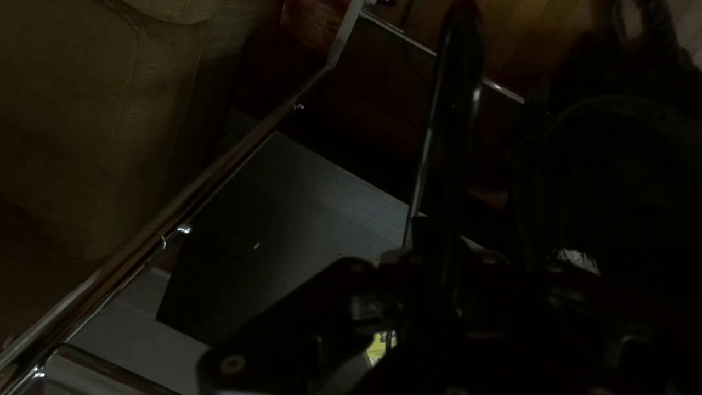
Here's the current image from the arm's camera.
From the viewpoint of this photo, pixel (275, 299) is 77 centimetres away.
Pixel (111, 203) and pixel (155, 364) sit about 42 centimetres from each other.
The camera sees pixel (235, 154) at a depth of 48 centimetres.
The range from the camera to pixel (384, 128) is 103 centimetres.
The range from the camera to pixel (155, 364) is 93 centimetres.
